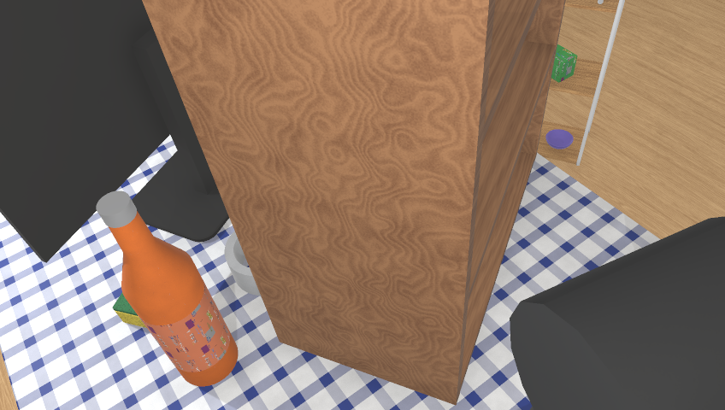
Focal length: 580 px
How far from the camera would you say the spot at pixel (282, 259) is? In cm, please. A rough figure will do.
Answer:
about 58 centimetres
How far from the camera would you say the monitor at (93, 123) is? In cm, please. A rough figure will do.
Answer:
about 71 centimetres
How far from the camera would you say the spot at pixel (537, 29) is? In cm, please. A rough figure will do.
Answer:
about 76 centimetres
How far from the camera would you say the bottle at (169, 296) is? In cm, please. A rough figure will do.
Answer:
about 58 centimetres
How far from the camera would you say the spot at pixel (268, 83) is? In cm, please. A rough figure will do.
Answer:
about 40 centimetres
